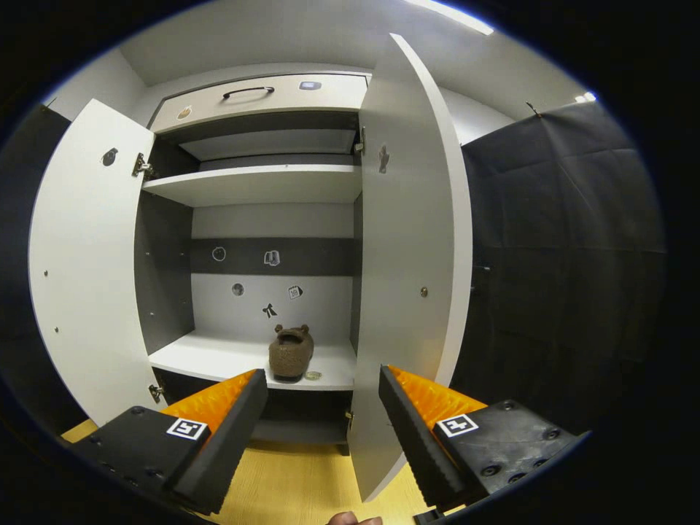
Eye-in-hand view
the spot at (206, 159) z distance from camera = 0.568 m.
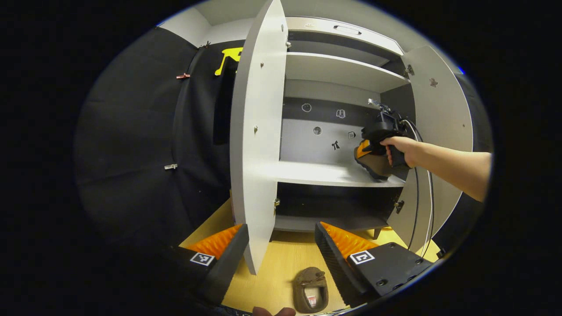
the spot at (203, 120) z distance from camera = 0.838 m.
